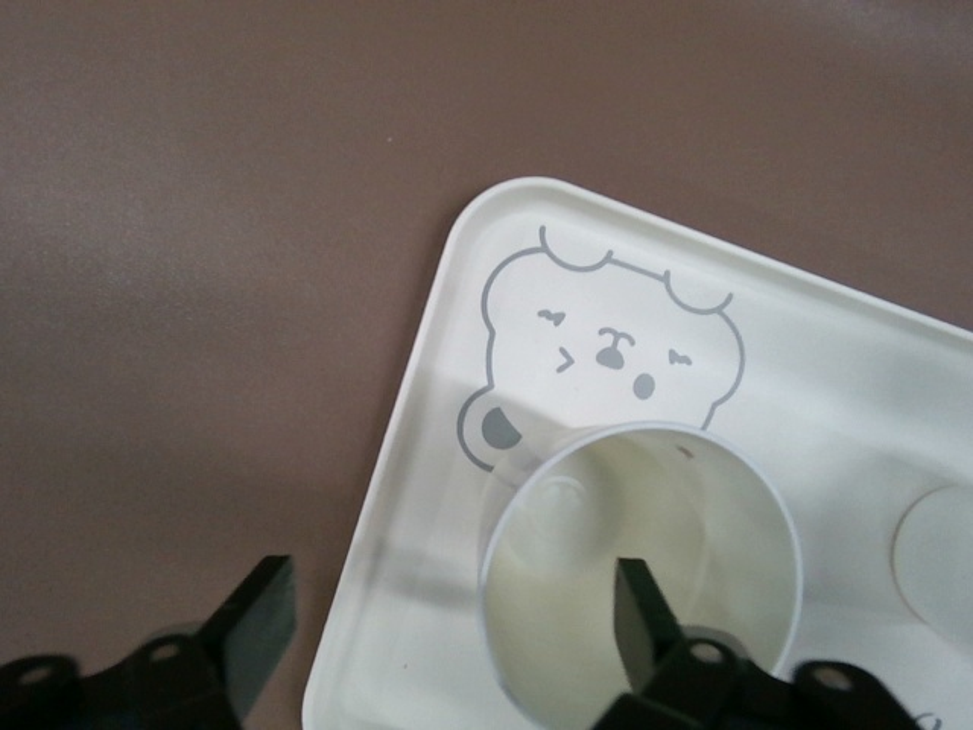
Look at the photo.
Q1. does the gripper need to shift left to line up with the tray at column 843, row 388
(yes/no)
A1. No.

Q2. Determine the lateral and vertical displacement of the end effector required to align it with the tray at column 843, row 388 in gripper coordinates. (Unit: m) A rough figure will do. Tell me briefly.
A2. You'd move 0.15 m to the right and 0.05 m up.

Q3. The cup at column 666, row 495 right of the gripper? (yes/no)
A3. Yes.

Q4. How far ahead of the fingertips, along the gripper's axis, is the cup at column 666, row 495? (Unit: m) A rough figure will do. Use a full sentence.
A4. Depth-wise, along the approach, the cup at column 666, row 495 lies in front of the fingers by 0.03 m.

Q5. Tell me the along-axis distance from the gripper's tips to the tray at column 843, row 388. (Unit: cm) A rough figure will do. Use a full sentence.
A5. The tray at column 843, row 388 lies ahead of the gripper tips, along the gripper axis, by 7 cm.

